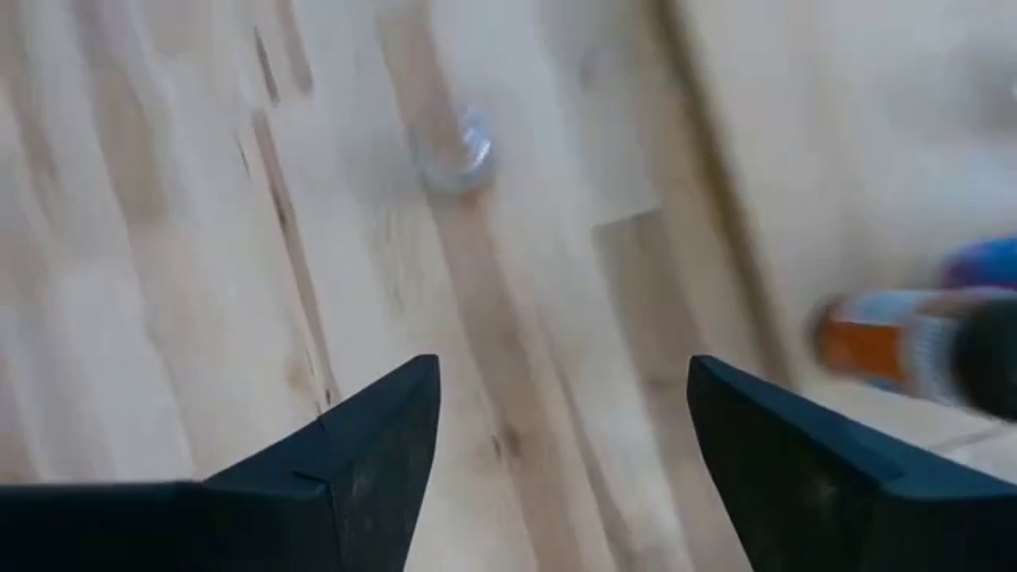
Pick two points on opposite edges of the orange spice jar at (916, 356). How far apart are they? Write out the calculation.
Physical span ≈ 4.1 cm
Edges: (916, 291), (916, 396)
Span in the image = 396 - 291 = 105 px
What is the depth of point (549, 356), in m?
0.30
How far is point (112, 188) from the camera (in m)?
0.30
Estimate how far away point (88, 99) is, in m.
0.30
